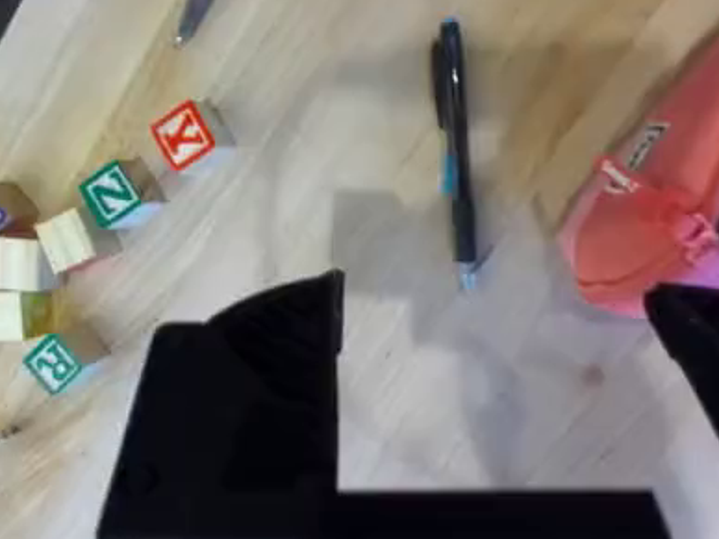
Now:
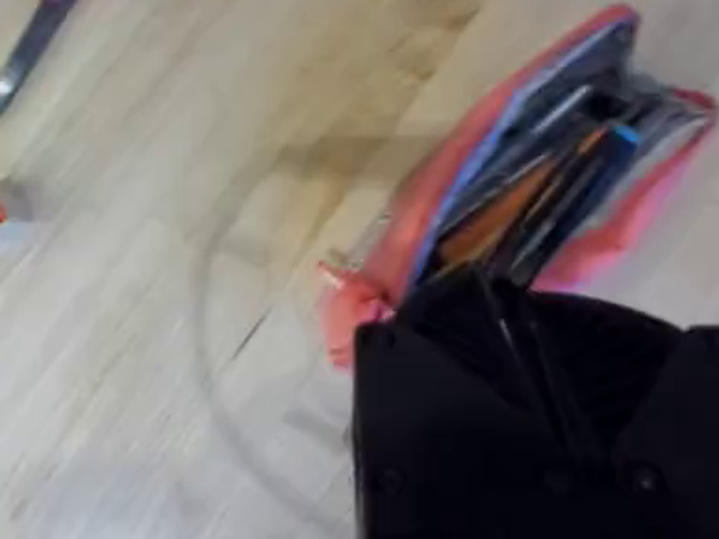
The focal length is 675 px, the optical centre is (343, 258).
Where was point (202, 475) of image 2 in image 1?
[426, 410]
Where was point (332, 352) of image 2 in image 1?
[584, 283]
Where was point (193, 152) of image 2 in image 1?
[407, 64]
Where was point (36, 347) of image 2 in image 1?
[246, 278]
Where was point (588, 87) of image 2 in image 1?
out of view
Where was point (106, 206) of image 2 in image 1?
[313, 127]
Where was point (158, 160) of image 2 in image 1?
[368, 74]
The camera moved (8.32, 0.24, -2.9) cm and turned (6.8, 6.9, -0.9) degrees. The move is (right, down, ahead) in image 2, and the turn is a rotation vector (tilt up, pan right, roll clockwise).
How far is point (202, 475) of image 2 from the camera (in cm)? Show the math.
Match in image 1: (426, 410)
Lens distortion: small
With the camera's turn undone = (426, 410) rotated by (-6.8, -6.9, 0.9) degrees = (343, 496)
Parallax in x = 343 - 202 = 141 px
Pixels from centre = 343 - 343 = 0 px
Depth = (focal length * move right - pixels from centre * move ahead) / parallax = (675 * 8.32 - 0 * (-2.9)) / 141 = (5616 - 0) / 141 = 5616 / 141 = 39.8 cm
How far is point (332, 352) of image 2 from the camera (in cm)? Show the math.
Match in image 1: (584, 283)
Lens distortion: small
With the camera's turn undone = (584, 283) rotated by (-6.8, -6.9, 0.9) degrees = (497, 365)
Parallax in x = 497 - 332 = 165 px
Pixels from centre = 497 - 343 = 154 px
Depth = (focal length * move right - pixels from centre * move ahead) / parallax = (675 * 8.32 - 154 * (-2.9)) / 165 = (5616 - (-446.6)) / 165 = 6062.6 / 165 = 36.7 cm
